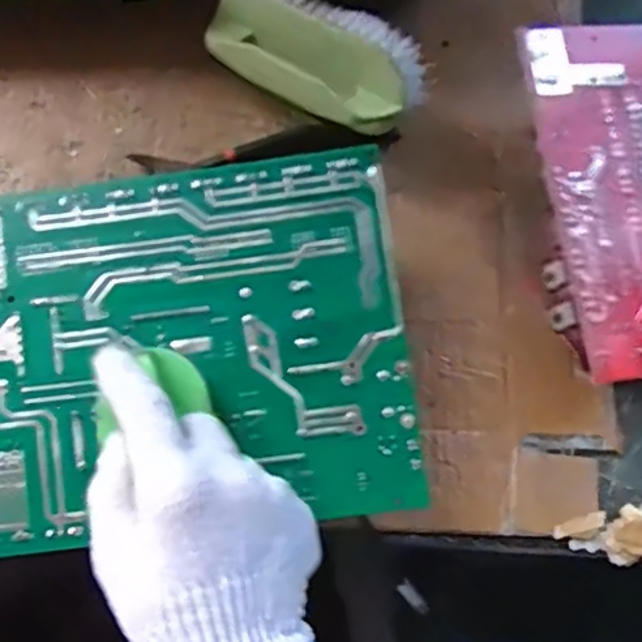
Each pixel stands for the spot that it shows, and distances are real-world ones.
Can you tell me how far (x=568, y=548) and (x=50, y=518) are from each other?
0.276 metres

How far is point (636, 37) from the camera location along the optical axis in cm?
47.7

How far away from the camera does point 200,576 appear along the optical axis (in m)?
0.274

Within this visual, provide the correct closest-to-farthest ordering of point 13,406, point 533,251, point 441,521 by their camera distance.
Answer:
point 13,406
point 441,521
point 533,251

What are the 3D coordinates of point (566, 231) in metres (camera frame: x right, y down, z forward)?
(0.127, -0.045, 0.431)

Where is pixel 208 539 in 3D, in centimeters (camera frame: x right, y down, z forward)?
(-4.2, 8.2, 27.7)

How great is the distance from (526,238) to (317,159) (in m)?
0.145

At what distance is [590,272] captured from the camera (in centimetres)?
43.1

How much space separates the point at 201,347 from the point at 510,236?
0.678 ft

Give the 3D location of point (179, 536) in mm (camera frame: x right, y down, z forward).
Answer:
(-52, 80, 272)

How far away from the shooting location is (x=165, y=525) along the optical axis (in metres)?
0.271

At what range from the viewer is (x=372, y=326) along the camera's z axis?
15.42 inches

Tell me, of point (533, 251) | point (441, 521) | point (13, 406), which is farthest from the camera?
point (533, 251)

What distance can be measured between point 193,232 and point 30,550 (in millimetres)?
181

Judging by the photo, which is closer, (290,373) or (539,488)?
(290,373)

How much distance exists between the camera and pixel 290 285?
39.4 centimetres

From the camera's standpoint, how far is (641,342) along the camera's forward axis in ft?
1.389

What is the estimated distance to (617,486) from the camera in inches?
17.42

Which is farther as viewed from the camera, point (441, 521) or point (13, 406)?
point (441, 521)

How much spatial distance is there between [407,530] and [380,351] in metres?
0.104

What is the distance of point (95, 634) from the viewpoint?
0.477 metres

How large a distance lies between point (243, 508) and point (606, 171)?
0.285m

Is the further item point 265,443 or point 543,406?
point 543,406
